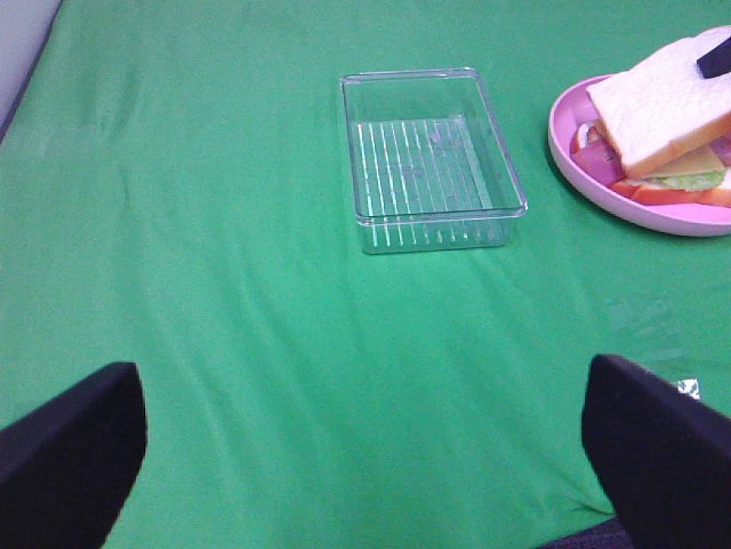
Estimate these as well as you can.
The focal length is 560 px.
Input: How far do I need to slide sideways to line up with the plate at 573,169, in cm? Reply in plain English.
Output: Maybe 18.8 cm right.
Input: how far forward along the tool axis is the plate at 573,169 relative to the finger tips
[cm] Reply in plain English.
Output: The plate at 573,169: 37.9 cm.
